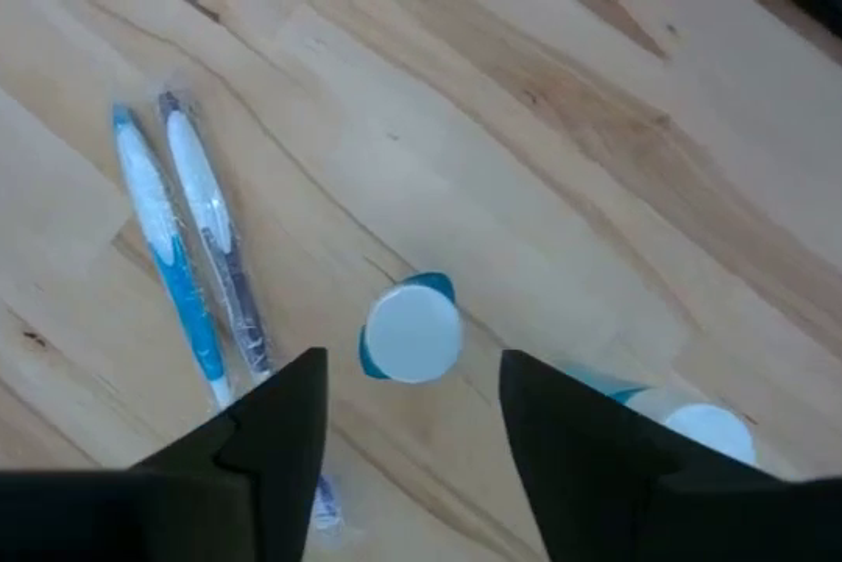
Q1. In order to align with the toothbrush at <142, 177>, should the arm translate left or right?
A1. left

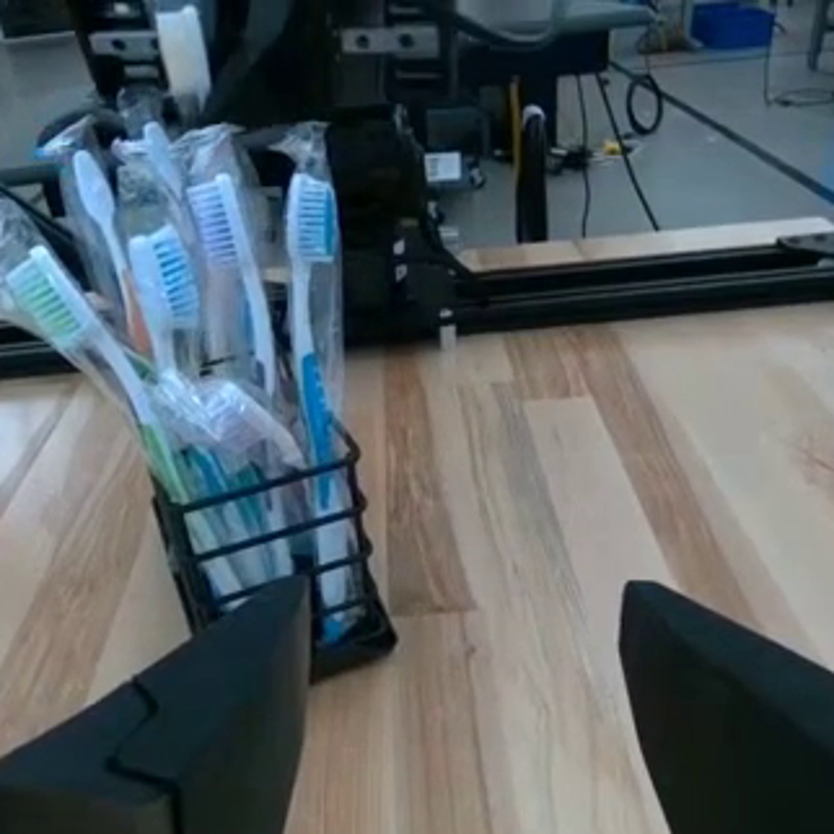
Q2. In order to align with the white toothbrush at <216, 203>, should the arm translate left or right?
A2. left

